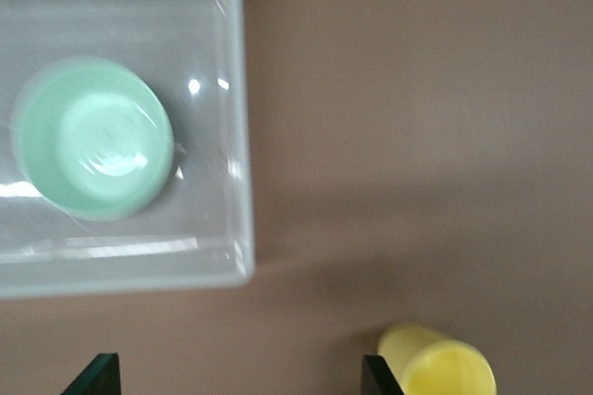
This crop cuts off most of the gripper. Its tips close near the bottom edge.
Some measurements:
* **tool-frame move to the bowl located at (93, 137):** left 14 centimeters, up 12 centimeters, forward 21 centimeters
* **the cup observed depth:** 37 centimeters
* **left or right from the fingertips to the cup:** right
